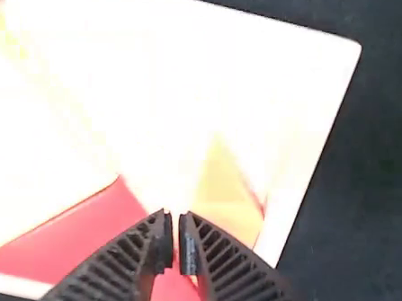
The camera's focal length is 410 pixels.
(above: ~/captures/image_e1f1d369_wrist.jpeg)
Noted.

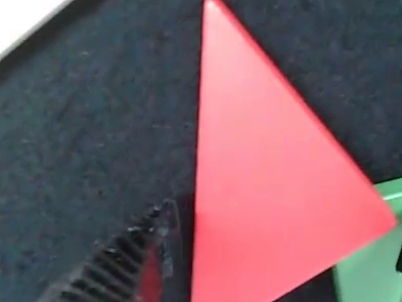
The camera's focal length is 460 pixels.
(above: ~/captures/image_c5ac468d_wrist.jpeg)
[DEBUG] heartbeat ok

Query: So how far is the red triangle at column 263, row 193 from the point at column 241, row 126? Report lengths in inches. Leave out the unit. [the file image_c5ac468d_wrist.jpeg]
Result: 0.7
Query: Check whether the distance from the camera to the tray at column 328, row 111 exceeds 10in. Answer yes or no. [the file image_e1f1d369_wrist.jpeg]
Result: no
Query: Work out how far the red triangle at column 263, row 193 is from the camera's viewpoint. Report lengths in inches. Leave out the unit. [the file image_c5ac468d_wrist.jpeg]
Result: 4.5
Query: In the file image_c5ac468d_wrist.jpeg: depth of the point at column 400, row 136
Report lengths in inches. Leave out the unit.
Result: 4.7
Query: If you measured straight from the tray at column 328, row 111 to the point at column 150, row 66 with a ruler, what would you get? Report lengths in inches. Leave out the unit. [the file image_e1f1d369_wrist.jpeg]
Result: 2.3
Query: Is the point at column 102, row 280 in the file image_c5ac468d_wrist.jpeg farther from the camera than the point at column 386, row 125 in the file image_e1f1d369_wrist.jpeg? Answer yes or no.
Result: no
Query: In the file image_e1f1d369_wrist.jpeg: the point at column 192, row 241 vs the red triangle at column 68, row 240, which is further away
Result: red triangle at column 68, row 240
